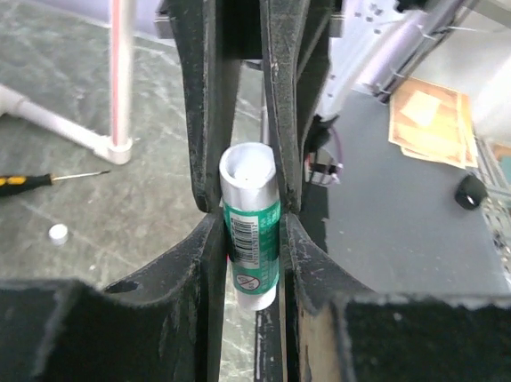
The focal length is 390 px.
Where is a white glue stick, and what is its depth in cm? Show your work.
Position in the image: (247, 160)
Opposite edges: (227, 229), (279, 223)
Apparent size = sqrt((279 - 227)^2 + (229 - 223)^2) = 52 px
True size: about 1.7 cm
Distance from the camera = focal length * true size / apparent size = 390 * 1.7 / 52 = 12.8 cm
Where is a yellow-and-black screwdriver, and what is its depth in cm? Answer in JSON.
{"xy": [6, 186], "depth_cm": 49.4}
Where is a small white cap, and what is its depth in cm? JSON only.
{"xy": [59, 231], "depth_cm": 49.0}
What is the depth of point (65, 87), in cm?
64.0
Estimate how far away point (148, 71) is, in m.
0.72
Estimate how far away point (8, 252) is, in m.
0.47
